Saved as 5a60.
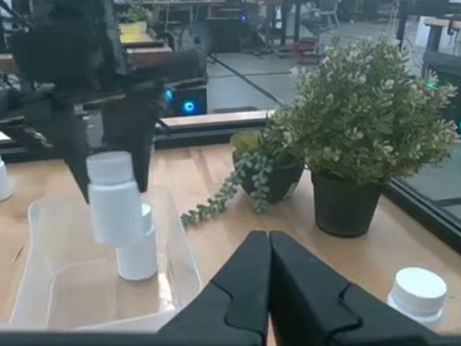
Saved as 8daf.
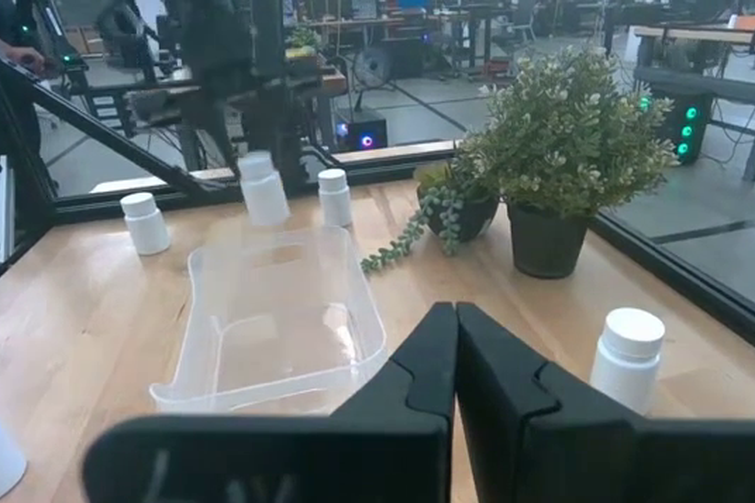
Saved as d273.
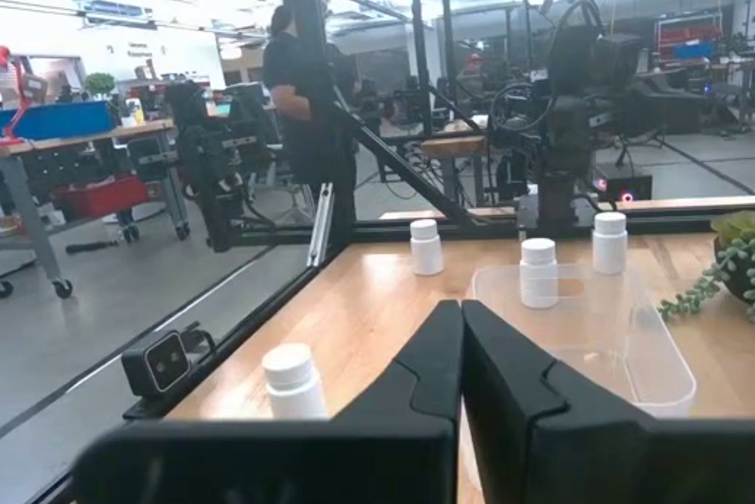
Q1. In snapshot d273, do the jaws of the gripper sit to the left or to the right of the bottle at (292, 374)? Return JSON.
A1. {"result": "right"}

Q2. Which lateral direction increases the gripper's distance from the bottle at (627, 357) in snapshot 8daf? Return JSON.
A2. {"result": "left"}

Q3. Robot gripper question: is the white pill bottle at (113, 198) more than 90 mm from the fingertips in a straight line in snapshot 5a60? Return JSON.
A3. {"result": true}

